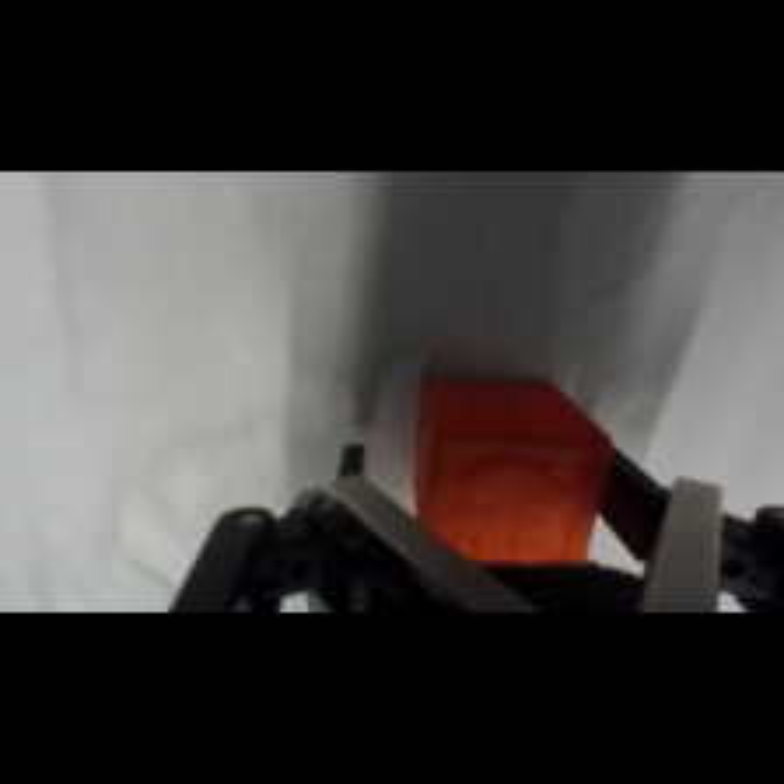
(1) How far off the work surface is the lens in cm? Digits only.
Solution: 16.3
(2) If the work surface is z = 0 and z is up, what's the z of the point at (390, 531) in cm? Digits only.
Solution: 8.6
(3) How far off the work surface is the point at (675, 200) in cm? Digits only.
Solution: 0.0
